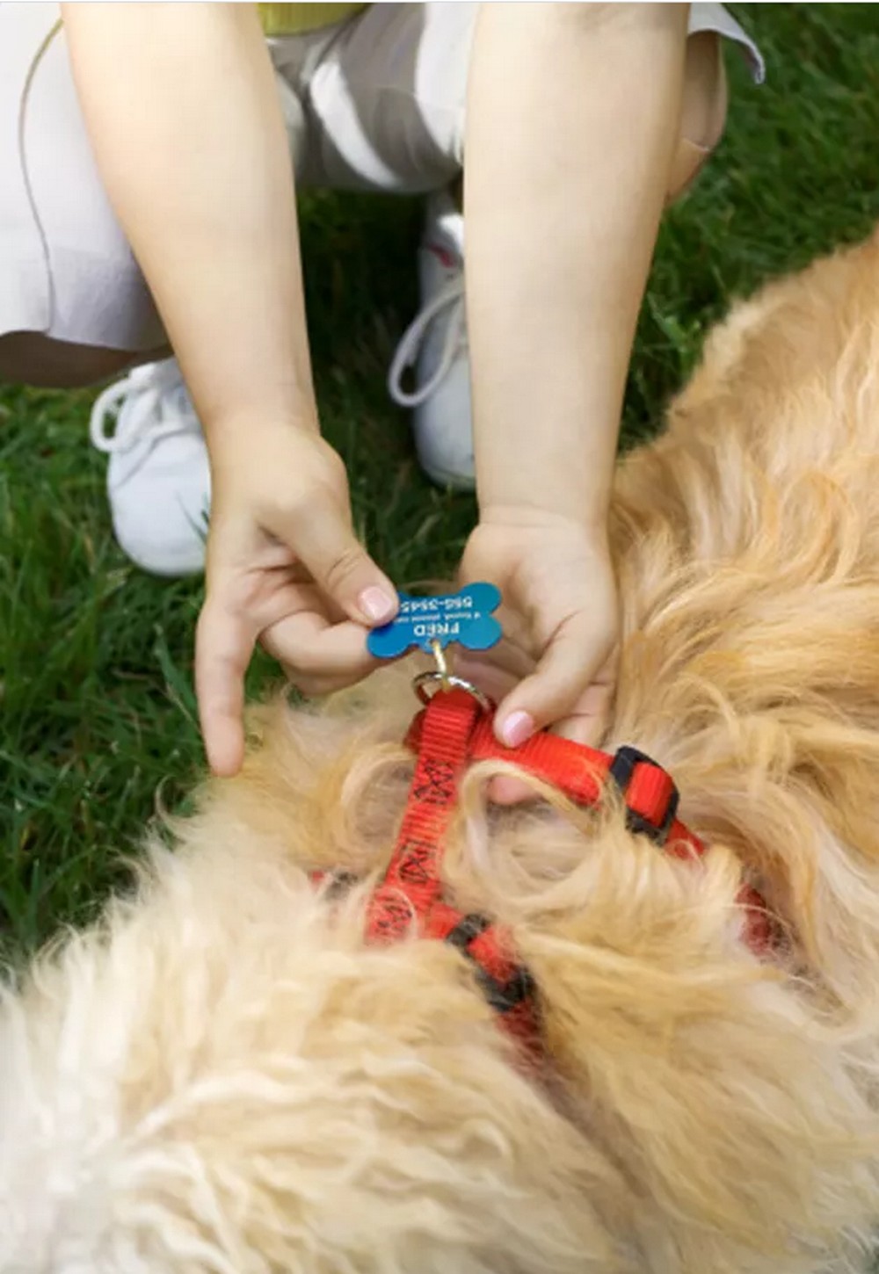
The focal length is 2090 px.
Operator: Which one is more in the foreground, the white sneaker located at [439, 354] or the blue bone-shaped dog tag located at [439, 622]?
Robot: blue bone-shaped dog tag
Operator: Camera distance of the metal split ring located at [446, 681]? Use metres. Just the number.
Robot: 0.617
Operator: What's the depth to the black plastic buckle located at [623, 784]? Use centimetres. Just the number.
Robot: 59.0
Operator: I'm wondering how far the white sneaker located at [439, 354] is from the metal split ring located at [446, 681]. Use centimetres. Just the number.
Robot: 43.0
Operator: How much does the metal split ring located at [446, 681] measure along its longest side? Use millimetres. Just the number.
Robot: 23
